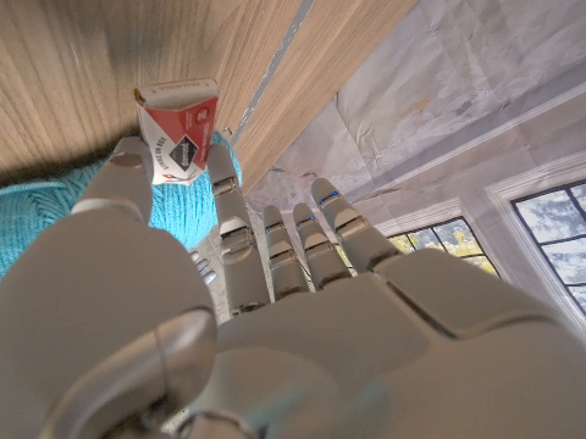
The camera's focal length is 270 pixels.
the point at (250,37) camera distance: 23 centimetres.
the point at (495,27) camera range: 38 centimetres.
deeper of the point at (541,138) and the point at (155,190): The point at (541,138).
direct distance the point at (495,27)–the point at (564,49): 7 centimetres.
